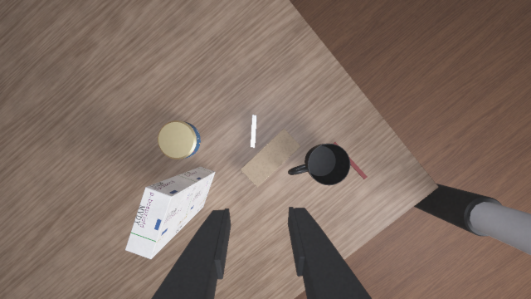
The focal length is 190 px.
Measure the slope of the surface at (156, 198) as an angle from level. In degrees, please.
0
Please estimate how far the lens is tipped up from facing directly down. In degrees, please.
3
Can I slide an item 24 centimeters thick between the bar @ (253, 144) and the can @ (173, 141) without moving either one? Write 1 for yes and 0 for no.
0
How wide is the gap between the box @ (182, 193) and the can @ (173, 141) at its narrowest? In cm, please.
3
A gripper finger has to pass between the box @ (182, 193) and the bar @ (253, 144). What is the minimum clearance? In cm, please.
10
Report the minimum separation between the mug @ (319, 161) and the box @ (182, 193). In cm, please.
17
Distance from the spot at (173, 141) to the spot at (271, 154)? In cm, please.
21
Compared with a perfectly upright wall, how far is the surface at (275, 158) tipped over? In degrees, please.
90
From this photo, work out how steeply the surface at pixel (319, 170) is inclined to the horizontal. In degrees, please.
1
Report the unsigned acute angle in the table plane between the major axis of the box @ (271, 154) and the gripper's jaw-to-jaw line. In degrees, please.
43
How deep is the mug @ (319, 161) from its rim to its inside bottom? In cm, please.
6
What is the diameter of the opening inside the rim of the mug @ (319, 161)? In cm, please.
8
